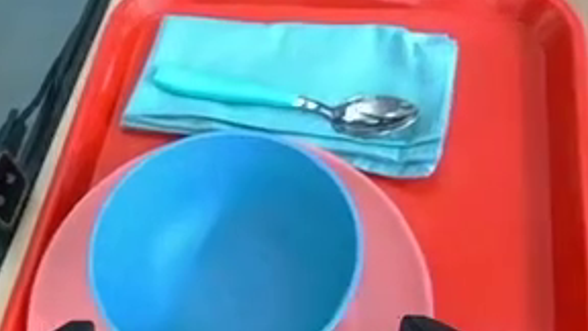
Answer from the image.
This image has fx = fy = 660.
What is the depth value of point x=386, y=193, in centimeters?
46.6
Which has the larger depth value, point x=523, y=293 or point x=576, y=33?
point x=576, y=33
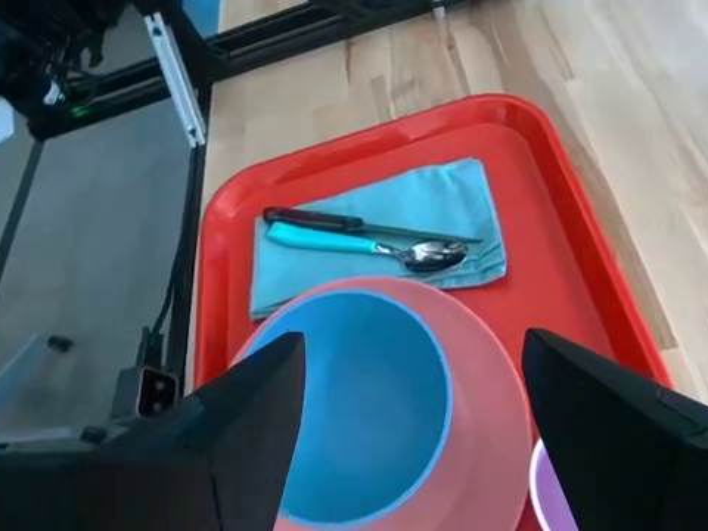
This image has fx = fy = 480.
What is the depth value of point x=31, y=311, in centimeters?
182.0
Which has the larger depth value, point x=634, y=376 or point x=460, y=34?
point x=460, y=34
